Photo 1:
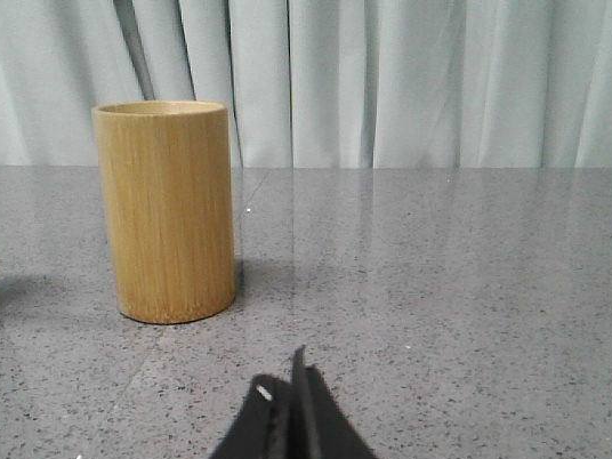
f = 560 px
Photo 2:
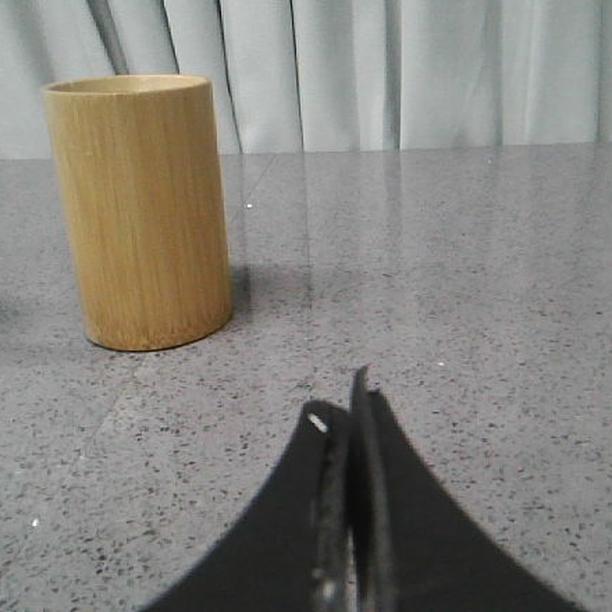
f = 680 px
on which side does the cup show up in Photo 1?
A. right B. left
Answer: B.
